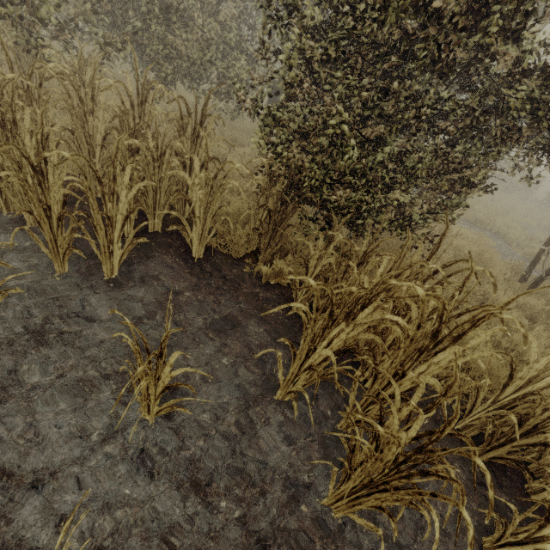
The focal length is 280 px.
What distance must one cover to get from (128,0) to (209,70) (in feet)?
7.28

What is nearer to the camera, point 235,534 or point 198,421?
point 235,534

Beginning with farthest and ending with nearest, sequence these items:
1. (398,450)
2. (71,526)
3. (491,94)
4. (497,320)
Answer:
(497,320)
(491,94)
(71,526)
(398,450)

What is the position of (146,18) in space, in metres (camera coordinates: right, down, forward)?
(-2.64, -5.27, 5.65)

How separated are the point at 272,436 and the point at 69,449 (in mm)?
1582

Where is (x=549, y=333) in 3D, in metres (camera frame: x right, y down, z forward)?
(4.95, 1.04, 4.95)

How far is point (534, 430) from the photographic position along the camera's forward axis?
256cm

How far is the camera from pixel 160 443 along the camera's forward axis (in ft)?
7.25

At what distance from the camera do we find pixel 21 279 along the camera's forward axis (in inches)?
114

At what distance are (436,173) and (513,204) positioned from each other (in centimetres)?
1900

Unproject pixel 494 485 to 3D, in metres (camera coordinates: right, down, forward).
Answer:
(2.26, 2.17, 2.83)

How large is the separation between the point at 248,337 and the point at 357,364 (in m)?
1.43

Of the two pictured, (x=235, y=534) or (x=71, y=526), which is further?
(x=235, y=534)

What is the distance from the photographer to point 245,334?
3.28 m

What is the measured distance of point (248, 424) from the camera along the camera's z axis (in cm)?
253

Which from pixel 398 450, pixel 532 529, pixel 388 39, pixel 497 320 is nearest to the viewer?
pixel 398 450

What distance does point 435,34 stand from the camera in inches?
101

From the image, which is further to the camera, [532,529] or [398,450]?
[532,529]

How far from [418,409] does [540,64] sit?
4.08 meters

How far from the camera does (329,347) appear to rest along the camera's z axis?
7.34 feet

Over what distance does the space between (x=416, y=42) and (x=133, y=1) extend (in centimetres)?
672

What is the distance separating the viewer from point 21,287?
284cm

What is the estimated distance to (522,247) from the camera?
11008mm
